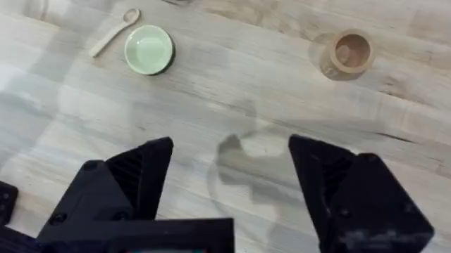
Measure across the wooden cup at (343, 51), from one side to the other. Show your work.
Actual span ≈ 5.8 cm
Edges: (331, 41), (365, 70)
Apparent span = √((365 − 331)² + (70 − 41)²) = 45 px
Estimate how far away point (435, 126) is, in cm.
37.4
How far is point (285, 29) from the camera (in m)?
0.40
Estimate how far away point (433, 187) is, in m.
0.37
